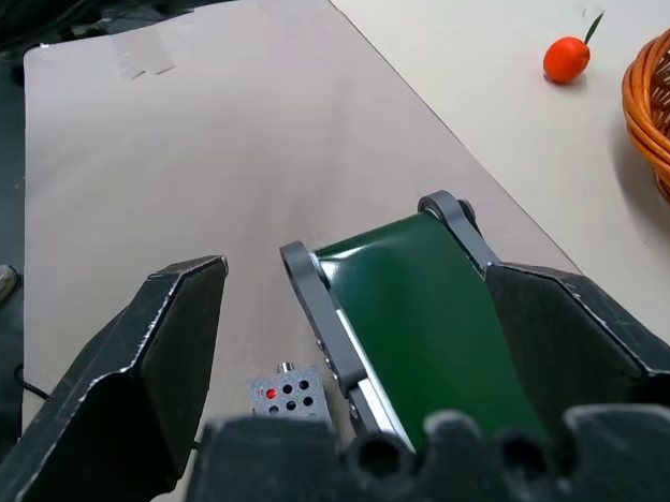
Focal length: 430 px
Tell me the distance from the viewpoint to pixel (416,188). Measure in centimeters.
36.8 cm

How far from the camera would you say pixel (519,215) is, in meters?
0.346 m

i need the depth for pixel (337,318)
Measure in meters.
0.226 m

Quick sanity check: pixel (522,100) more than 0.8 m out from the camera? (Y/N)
N

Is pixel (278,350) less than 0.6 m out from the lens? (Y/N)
Y

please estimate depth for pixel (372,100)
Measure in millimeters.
445 mm

